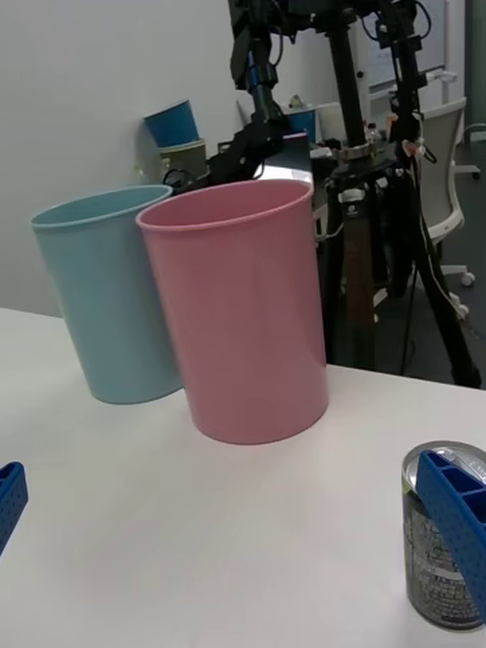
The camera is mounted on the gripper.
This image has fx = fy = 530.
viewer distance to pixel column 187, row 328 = 467 millimeters
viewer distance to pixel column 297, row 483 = 454 millimeters
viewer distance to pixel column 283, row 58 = 2972 millimeters
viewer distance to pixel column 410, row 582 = 332 millimeters
